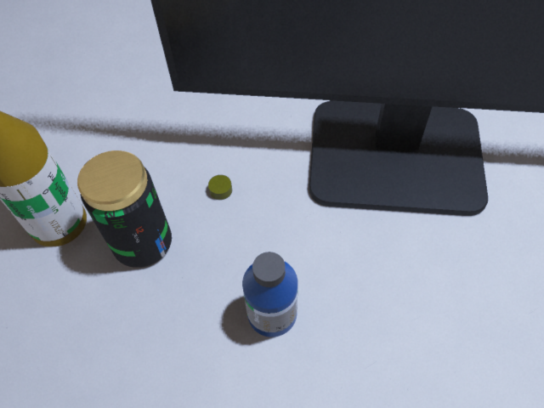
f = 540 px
1. Give the 3D distance separating the point at (320, 93) and the bottle at (21, 171). (Unit: millimetres) Leave out the unit.
321
2. Tell me the distance from the viewpoint to the jar at (125, 207). (Unit: millimetres) Leave out the unit.
528
3. what depth is the bottle at (21, 171) at
(Unit: millimetres) Leave out the unit.
531
